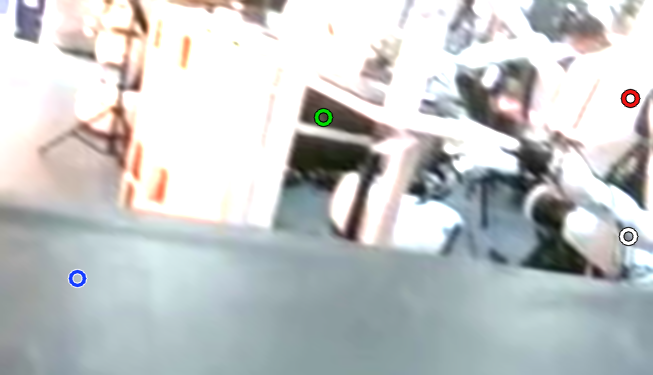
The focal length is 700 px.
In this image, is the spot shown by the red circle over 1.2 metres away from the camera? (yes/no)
Yes

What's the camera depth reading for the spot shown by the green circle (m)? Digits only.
4.17

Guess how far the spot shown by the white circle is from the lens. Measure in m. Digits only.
1.96

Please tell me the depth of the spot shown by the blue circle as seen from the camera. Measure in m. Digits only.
0.43

